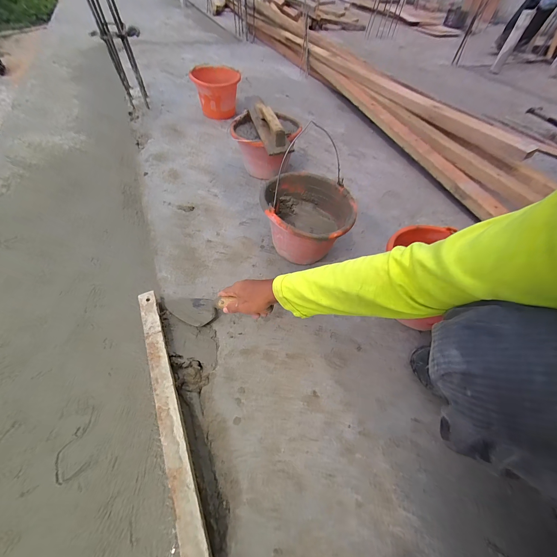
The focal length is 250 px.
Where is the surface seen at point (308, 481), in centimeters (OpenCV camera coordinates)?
(5.1, 34.3, 42.3)

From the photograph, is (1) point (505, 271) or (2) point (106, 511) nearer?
(1) point (505, 271)

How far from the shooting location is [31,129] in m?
1.16

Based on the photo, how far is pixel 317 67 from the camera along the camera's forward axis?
1.64 m

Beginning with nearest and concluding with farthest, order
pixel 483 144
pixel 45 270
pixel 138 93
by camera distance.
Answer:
pixel 45 270 → pixel 483 144 → pixel 138 93

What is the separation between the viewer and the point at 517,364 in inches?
6.98

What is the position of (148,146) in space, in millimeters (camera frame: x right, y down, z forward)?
(-541, -550, 1044)

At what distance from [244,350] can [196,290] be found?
0.20 metres

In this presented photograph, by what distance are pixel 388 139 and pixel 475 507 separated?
128.8 centimetres

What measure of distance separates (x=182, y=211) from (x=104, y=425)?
59.8cm

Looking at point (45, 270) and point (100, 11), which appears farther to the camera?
point (100, 11)

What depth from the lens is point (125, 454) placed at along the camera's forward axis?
44.7 cm

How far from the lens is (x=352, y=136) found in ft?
3.91

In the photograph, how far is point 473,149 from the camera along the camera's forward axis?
3.097 feet

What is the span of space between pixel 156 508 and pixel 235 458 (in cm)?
14.2

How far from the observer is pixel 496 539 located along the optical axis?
0.40 m

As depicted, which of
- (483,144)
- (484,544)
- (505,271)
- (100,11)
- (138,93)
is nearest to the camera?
(505,271)

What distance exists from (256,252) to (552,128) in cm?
178.1

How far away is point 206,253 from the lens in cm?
70.6

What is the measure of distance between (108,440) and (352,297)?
1.659 feet

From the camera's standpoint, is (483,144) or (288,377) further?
(483,144)

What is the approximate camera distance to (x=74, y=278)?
67.3cm

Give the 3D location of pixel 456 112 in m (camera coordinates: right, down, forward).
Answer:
(0.723, -0.676, 1.019)
